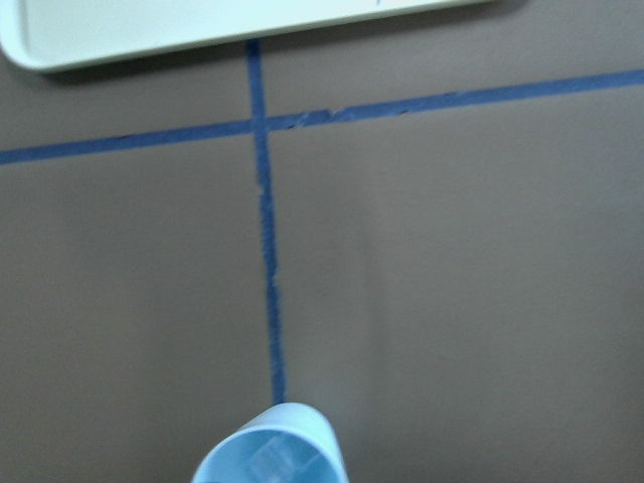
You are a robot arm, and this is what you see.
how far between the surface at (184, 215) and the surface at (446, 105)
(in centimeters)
Approximately 19.1 cm
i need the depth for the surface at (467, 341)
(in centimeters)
Approximately 29.8 cm
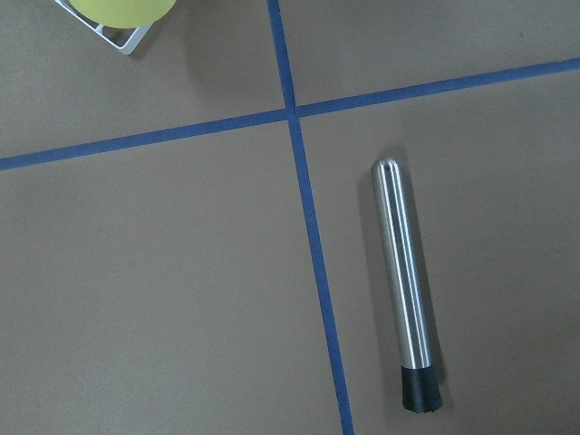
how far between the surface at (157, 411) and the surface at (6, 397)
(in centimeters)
Approximately 13.1 cm
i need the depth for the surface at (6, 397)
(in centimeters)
Approximately 36.1 cm
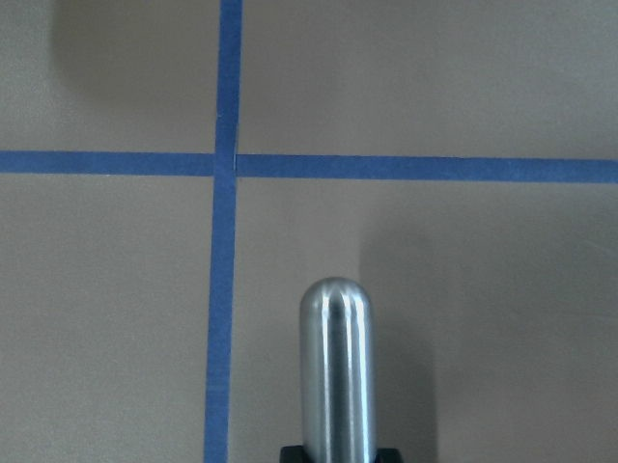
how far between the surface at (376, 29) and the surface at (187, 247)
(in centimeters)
Approximately 12.2 cm
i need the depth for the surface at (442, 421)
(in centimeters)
Approximately 17.9 cm
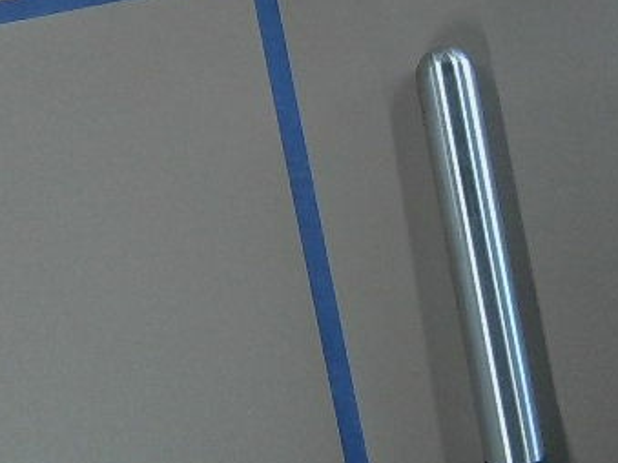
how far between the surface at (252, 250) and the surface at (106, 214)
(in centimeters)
Approximately 6.5 cm
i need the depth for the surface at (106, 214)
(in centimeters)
Approximately 36.2 cm
